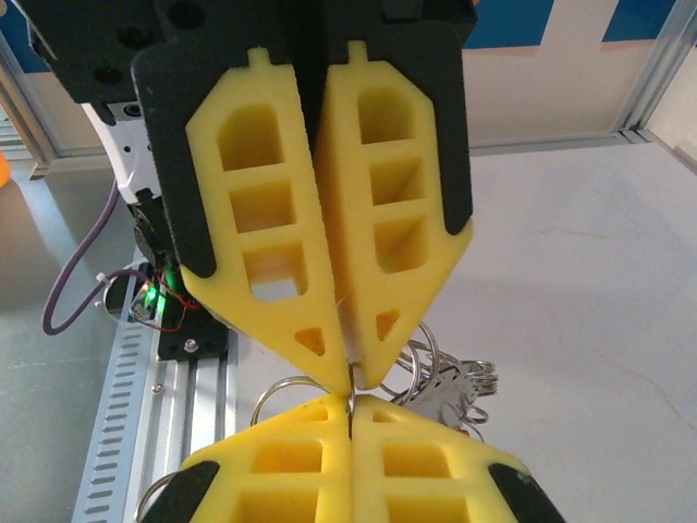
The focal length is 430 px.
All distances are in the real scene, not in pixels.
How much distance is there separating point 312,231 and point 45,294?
531mm

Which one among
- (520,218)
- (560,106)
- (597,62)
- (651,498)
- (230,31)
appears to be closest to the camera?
(230,31)

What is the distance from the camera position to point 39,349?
43.6 centimetres

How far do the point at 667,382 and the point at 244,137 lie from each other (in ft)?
1.662

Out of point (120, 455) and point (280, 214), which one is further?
point (120, 455)

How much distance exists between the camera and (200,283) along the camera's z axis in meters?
0.073

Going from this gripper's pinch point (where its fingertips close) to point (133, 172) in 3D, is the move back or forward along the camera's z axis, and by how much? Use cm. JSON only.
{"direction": "forward", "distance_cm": 26.5}

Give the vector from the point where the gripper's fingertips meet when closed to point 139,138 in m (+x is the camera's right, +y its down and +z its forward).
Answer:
(-0.174, -0.136, 0.262)

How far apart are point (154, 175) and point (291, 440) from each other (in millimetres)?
347

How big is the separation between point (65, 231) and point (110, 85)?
0.552 m

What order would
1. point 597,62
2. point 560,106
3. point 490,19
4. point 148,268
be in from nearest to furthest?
point 148,268
point 490,19
point 597,62
point 560,106

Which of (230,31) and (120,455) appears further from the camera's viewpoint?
(120,455)

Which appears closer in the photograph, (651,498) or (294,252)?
(294,252)

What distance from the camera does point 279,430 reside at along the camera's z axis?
7.3 cm

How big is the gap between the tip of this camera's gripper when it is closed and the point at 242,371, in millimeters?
356

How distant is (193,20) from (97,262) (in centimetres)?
52.8

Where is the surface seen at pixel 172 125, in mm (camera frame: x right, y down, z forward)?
(-28, -22, 70)

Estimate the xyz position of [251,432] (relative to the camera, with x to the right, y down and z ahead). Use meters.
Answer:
(-0.016, 0.029, 0.073)

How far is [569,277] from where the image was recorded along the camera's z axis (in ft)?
1.699

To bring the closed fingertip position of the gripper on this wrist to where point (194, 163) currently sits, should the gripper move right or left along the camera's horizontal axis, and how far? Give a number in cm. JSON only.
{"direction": "left", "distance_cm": 2.7}

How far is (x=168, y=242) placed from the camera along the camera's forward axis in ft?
1.250

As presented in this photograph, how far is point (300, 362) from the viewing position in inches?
3.11

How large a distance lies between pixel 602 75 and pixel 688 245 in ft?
1.154

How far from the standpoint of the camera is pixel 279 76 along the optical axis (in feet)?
0.238

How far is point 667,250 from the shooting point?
553mm

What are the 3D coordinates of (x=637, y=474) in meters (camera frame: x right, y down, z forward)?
(0.251, 0.184, 0.365)

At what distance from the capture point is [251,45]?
2.83 inches
